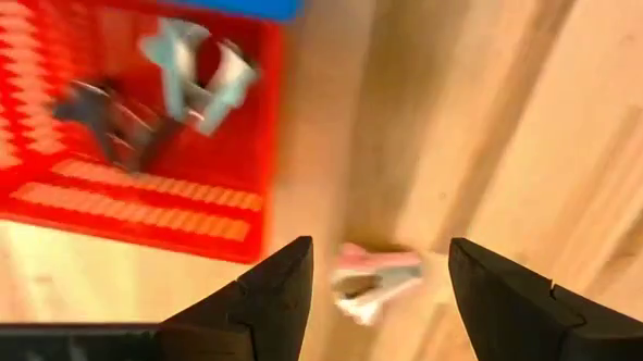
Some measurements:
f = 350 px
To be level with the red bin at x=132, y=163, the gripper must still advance 9.4 centimetres.
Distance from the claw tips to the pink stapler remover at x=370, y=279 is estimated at 12.5 centimetres.
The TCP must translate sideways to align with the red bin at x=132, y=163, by 13.3 centimetres to the left.
